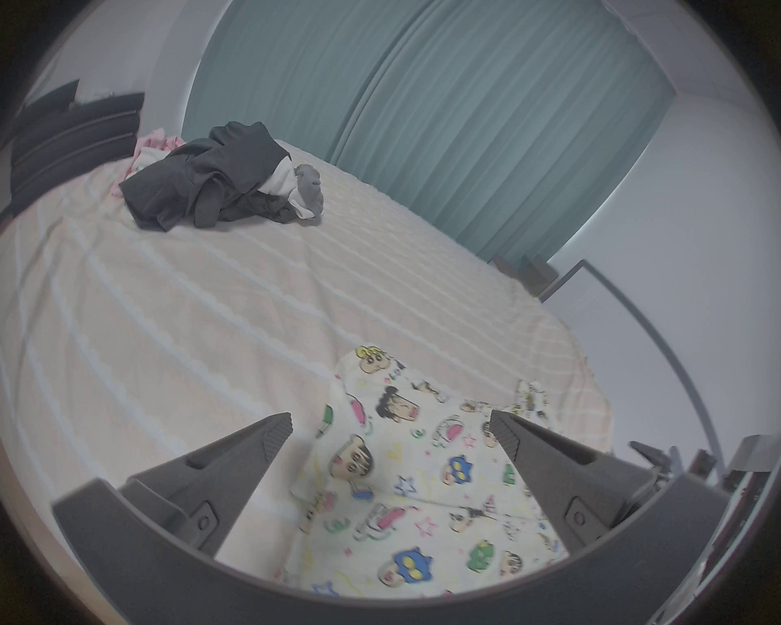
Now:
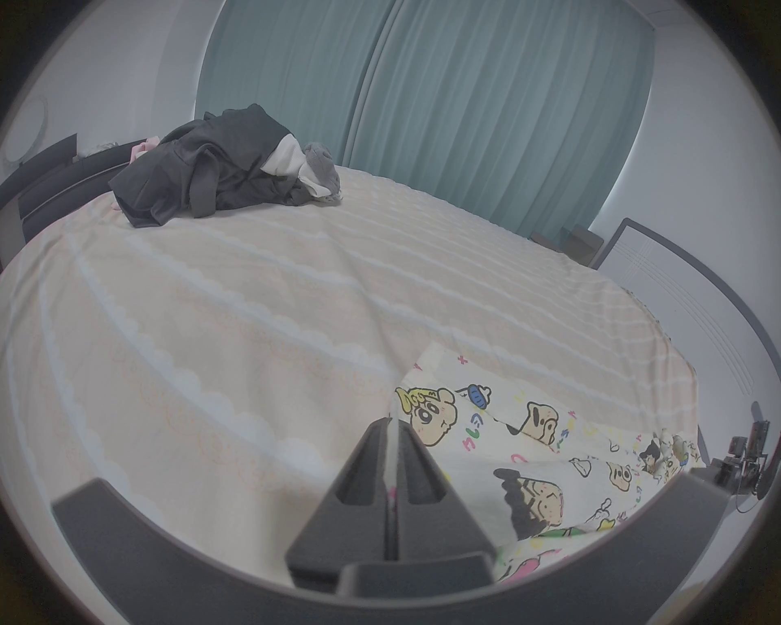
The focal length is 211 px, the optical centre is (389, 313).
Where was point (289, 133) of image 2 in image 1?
[286, 155]
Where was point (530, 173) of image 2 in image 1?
[505, 202]
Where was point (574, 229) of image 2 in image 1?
[534, 259]
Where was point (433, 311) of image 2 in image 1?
[375, 340]
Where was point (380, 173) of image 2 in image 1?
[364, 178]
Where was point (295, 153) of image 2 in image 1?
[289, 177]
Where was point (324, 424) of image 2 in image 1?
[301, 408]
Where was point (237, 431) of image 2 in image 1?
[254, 411]
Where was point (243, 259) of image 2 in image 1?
[243, 285]
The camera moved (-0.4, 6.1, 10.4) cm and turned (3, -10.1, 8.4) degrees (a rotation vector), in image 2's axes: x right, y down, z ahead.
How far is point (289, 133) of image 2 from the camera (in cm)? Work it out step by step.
Same point in image 1: (286, 155)
Lens distortion: too large to triangulate
Estimated depth ≈ 30.3 cm
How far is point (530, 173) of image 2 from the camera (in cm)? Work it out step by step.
Same point in image 1: (505, 202)
Lens distortion: too large to triangulate
Estimated depth ≈ 100.7 cm
